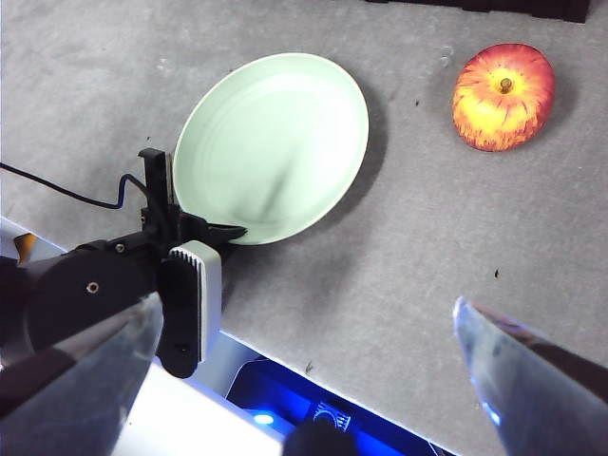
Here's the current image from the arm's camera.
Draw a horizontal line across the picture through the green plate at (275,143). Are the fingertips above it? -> No.
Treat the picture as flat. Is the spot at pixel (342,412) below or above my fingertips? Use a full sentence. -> In the picture, the spot at pixel (342,412) is below the fingertips.
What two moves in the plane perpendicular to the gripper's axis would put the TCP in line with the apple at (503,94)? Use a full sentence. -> To line the gripper up with the apple at (503,94) in its own frame, it should move 13.3 cm right and 5.0 cm up.
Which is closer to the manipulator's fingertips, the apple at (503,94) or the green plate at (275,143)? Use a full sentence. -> Among the apple at (503,94) and the green plate at (275,143), the end effector's fingertips are closer to the apple.
